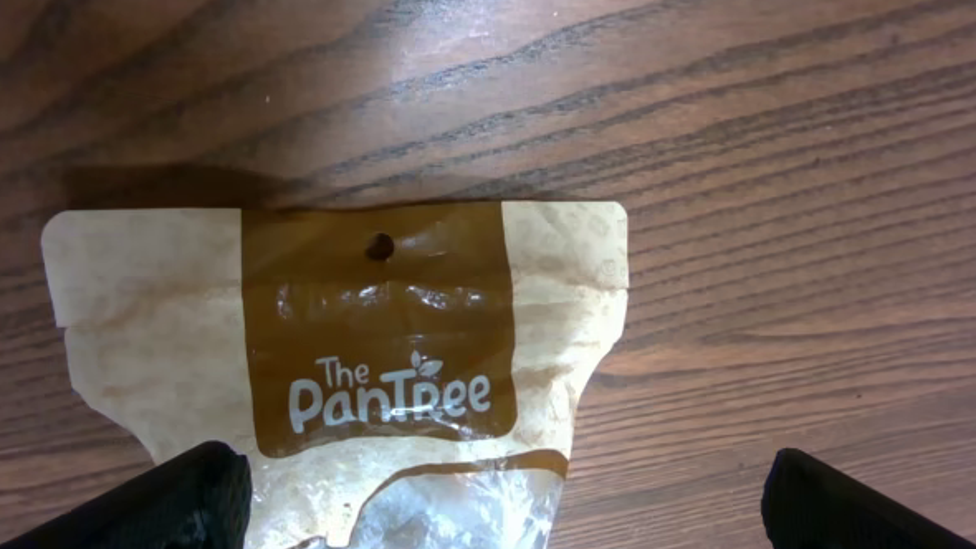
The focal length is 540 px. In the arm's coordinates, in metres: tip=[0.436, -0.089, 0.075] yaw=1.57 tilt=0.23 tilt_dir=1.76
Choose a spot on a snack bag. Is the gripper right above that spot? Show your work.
Snack bag: pixel (371, 343)
Where the gripper would land: (447, 331)
Offset right in the image ≈ -0.020 m
Offset up in the image ≈ 0.000 m
Image right, in the arm's axes = (cos(yaw), sin(yaw)) = (cos(1.57), sin(1.57)) = (0.001, 1.000)
Image up, in the arm's axes = (-sin(yaw), cos(yaw)) = (-1.000, 0.001)
Move = offset right × image right + offset up × image up = -0.020 × (0.001, 1.000) + 0.000 × (-1.000, 0.001) = (0.000, -0.020) m
Target = tip + move = (0.436, -0.089) + (0.000, -0.020) = (0.436, -0.109) m
Length of the move = √(0.000² + (-0.020)²) = 0.02000 m
Lined up (within 0.02 m)? 0.02000 ≥ 0.02, so no
